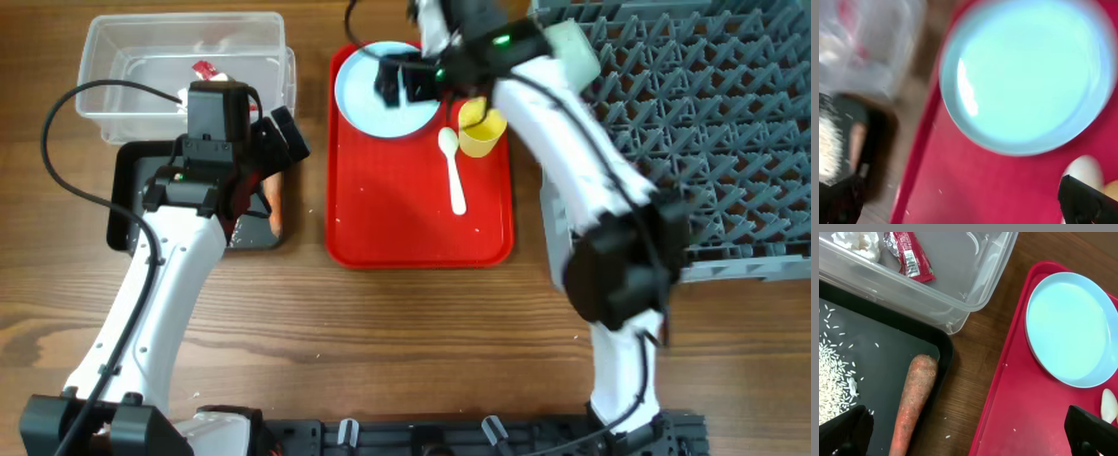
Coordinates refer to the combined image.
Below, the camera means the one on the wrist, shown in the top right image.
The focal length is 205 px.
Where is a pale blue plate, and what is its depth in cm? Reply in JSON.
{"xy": [1029, 72], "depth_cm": 23.9}
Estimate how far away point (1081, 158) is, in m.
0.21
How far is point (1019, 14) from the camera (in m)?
0.25
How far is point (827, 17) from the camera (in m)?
0.38
